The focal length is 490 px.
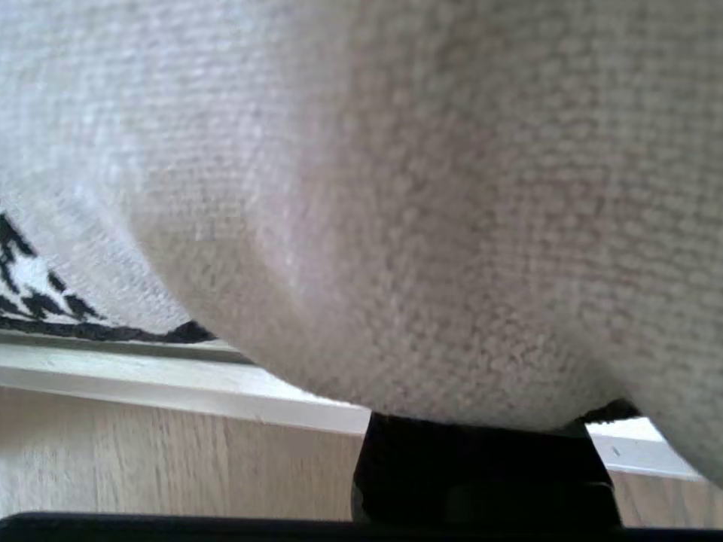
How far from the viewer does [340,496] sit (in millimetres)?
278

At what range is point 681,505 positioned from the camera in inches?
7.59

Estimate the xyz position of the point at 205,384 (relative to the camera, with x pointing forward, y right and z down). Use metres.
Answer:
(0.239, -0.073, 0.054)

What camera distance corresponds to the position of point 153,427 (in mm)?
348

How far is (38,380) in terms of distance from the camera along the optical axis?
0.30 meters

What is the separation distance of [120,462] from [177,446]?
6.0 cm

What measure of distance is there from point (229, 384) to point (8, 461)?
317mm

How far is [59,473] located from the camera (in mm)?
398

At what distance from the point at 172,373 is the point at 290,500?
0.365 feet

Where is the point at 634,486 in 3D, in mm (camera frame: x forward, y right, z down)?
(199, 118, 93)

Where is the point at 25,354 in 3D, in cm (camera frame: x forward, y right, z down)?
(29.5, -18.8, 4.7)

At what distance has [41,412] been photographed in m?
0.41

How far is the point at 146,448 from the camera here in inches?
13.85

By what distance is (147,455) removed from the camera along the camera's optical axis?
1.155 ft

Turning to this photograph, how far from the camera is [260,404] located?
0.23m
